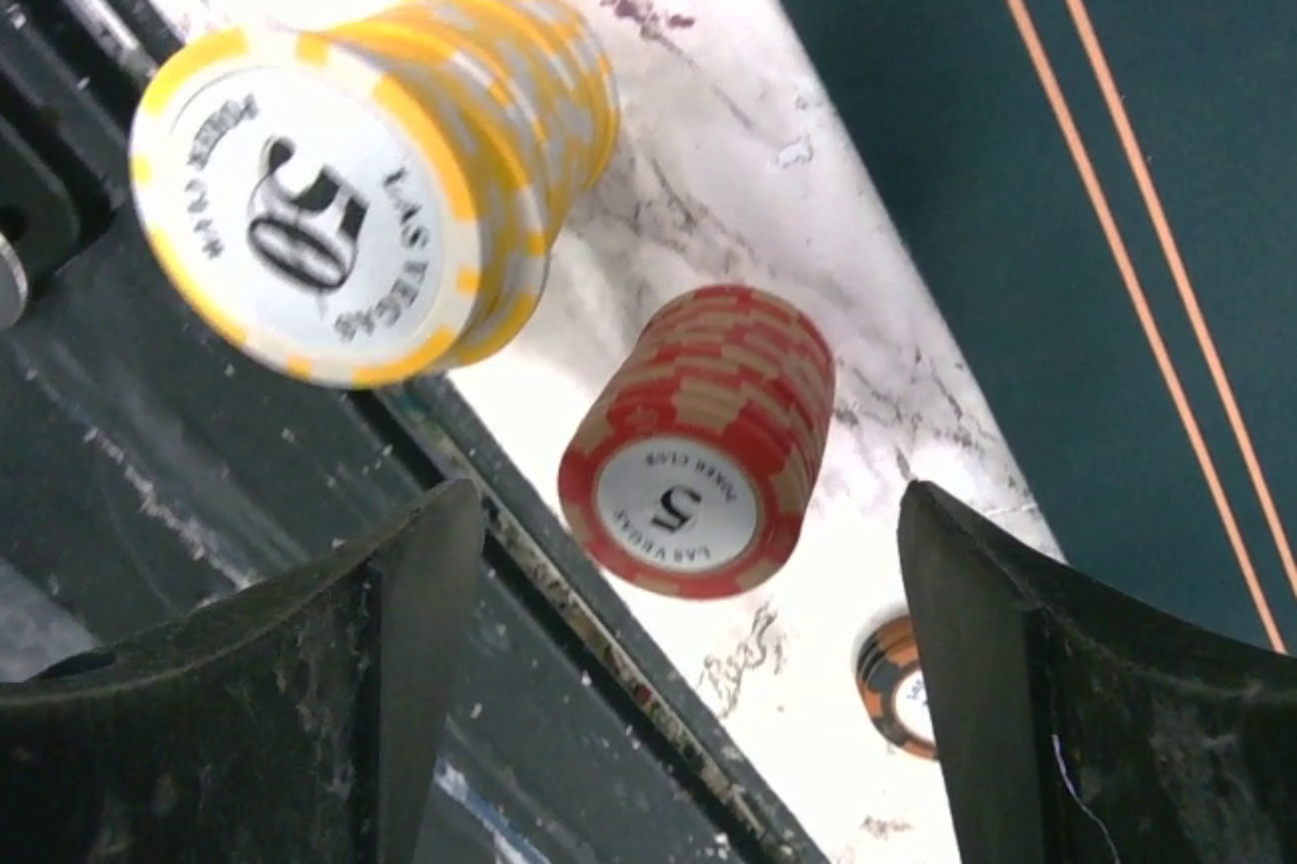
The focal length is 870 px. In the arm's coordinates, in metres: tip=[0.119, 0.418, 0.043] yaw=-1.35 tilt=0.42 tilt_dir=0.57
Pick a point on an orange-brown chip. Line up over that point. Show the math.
Orange-brown chip: at (894, 681)
Going straight down, the gripper lands at: (693, 499)
Gap right in the image ~ 0.039 m
Gap up in the image ~ -0.061 m
Image right, in the arm's axes = (cos(yaw), sin(yaw)) = (cos(-1.35), sin(-1.35)) = (0.219, -0.976)
Image up, in the arm's axes = (-sin(yaw), cos(yaw)) = (0.976, 0.219)
Move = gap right * image right + gap up * image up = 0.039 * (0.219, -0.976) + (-0.061) * (0.976, 0.219) = (-0.051, -0.051) m
New position = tip + move = (0.119, 0.418) + (-0.051, -0.051) = (0.068, 0.367) m
Length of the move = sqrt((-0.051)**2 + (-0.051)**2) = 0.072 m
Lined up before moving (within 0.02 m)? 0.072 >= 0.02, so no
